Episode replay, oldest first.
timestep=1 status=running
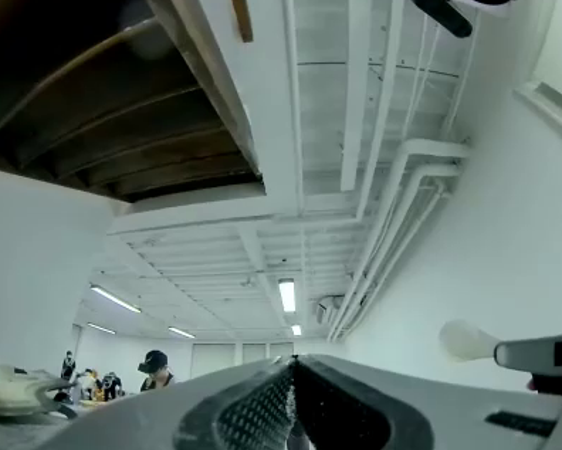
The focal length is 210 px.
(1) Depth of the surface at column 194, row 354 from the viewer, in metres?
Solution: 4.54
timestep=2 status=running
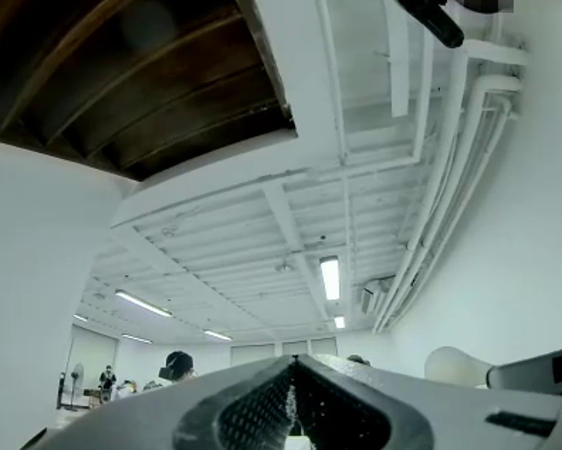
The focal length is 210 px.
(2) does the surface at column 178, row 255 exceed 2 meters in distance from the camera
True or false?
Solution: true
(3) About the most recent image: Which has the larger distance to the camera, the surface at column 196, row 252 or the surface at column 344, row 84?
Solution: surface at column 196, row 252
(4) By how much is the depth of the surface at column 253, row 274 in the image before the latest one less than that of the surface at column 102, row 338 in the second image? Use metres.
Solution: 1.14
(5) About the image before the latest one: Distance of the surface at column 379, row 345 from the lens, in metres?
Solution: 2.78
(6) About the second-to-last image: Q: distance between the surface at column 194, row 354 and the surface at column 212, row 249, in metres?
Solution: 3.72
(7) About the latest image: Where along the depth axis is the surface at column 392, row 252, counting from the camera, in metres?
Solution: 2.65
